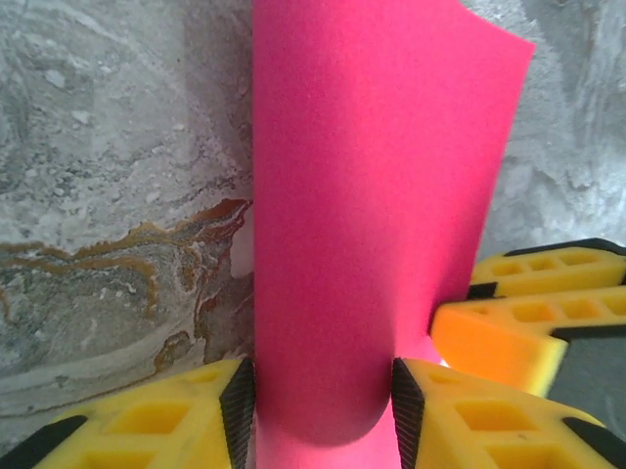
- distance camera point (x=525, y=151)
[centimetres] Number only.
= 17.4
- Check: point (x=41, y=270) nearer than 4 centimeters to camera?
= no
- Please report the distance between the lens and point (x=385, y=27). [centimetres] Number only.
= 7.8
